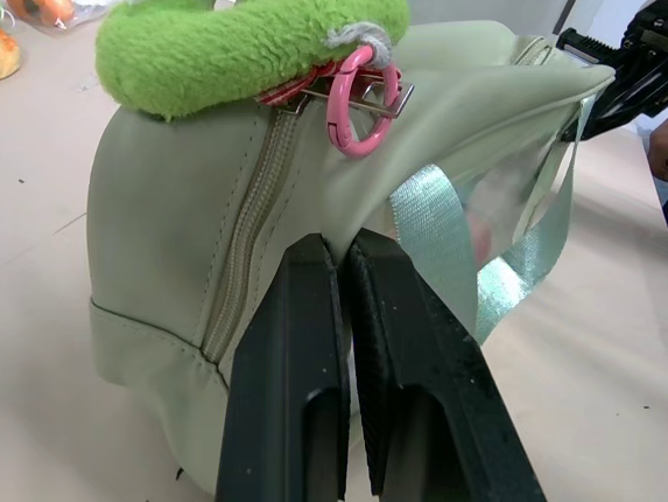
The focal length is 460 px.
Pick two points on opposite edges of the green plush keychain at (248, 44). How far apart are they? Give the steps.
Real span ≈ 7.6 cm
Opposite edges: (95, 68), (408, 19)
Apparent span = sqrt((408 - 95)^2 + (68 - 19)^2) = 317 px
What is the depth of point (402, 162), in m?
0.10
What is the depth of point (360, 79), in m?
0.10
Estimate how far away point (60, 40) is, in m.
0.52
